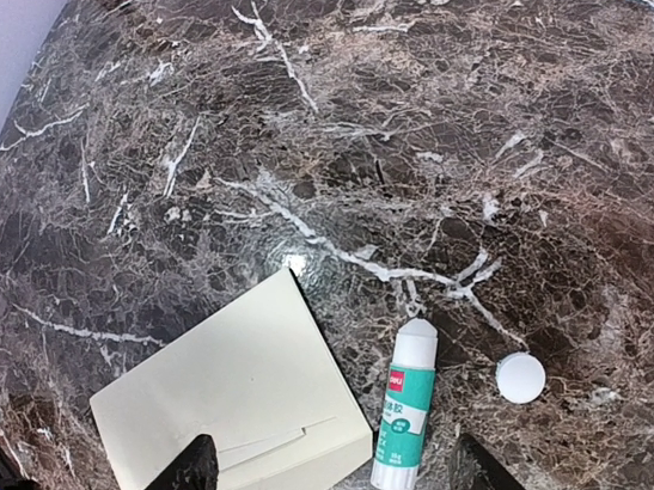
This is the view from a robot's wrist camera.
Question: Which side of the frame, left or right, would you cut away to lose the envelope at (251, 379) while keeping the glue stick at (410, 373)?
A: left B: right
Answer: A

Question: From the camera's view, which side of the glue stick at (410, 373) faces away from the envelope at (251, 379), right or left, so a sideways reach there won't hit the envelope at (251, 379)?
A: left B: right
Answer: B

